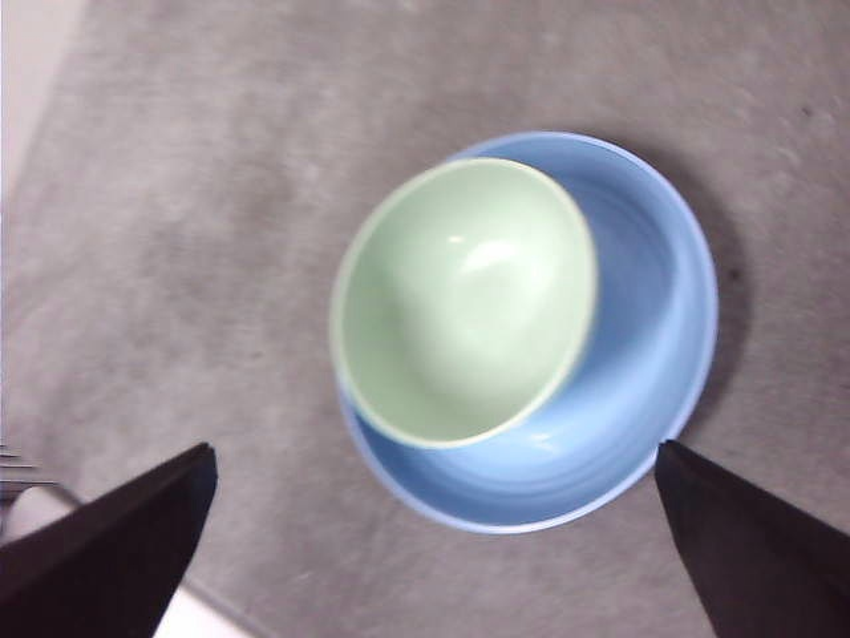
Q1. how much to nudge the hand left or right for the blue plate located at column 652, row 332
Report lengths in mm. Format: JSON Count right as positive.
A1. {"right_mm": 100}

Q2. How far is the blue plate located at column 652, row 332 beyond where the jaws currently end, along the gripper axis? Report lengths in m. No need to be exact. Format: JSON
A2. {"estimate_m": 0.15}

